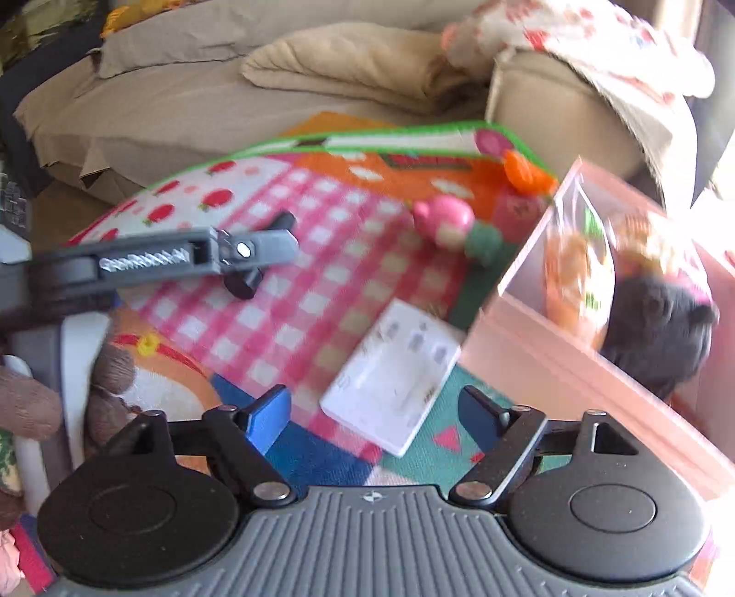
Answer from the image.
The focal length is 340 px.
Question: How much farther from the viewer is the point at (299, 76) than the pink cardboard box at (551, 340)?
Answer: 43.0 centimetres

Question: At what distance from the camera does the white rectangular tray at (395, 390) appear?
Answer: 17.0 centimetres

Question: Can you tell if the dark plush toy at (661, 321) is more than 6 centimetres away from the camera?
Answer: yes

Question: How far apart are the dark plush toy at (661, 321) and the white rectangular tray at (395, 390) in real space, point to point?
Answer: 15.6 centimetres

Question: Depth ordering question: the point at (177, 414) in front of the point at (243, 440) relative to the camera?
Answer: no

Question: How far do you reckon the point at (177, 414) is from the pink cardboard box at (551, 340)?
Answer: 19.8 centimetres

